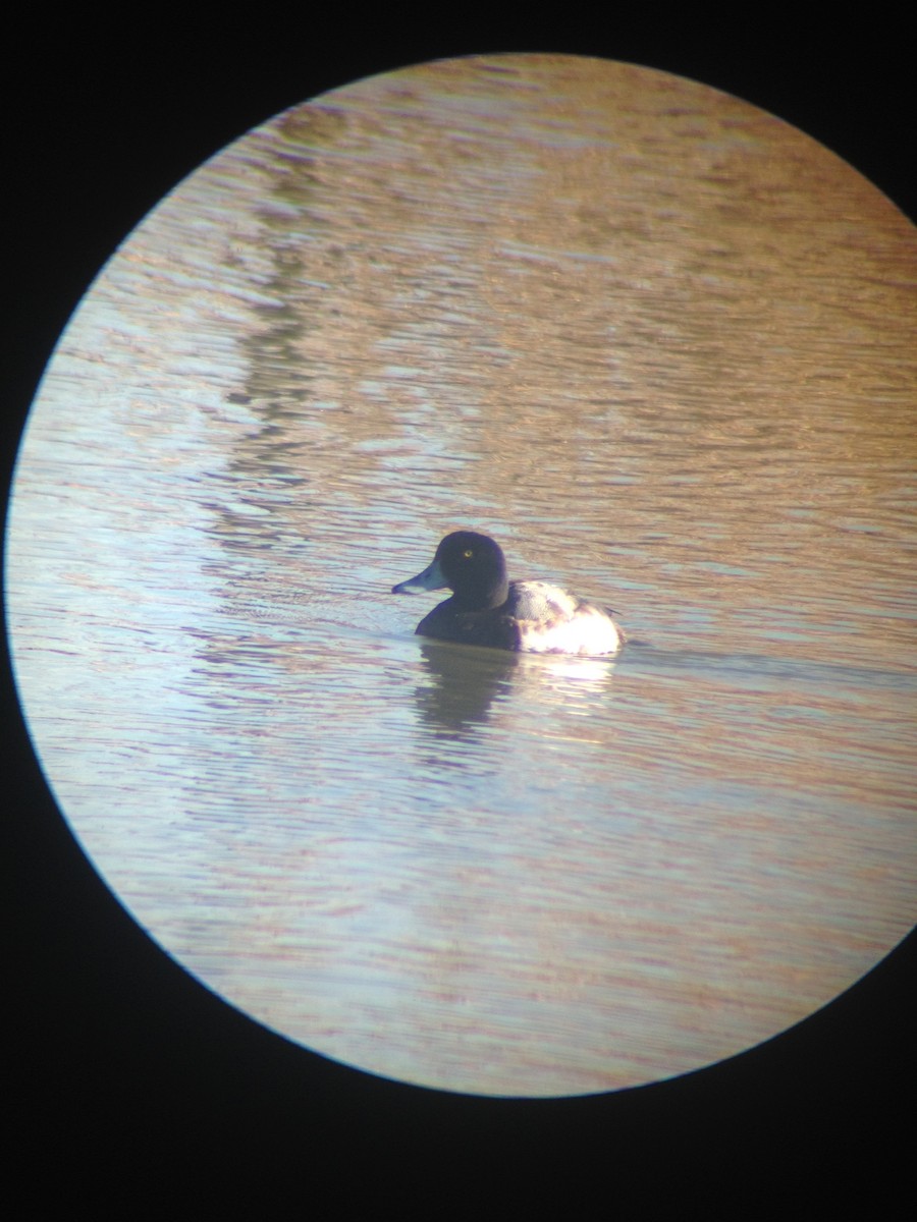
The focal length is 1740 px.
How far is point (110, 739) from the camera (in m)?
2.094
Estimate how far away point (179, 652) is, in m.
2.305
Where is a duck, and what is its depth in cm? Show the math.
Position in the image: (506, 604)
Edge pixels: (401, 581), (622, 646)
Apparent size = sqrt((622 - 401)^2 + (646 - 581)^2) = 230 px
Actual size ≈ 35.0 cm
Depth = focal length * actual size / apparent size = 1740 * 35.0 / 230 = 264.8 cm
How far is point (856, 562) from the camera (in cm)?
253.4
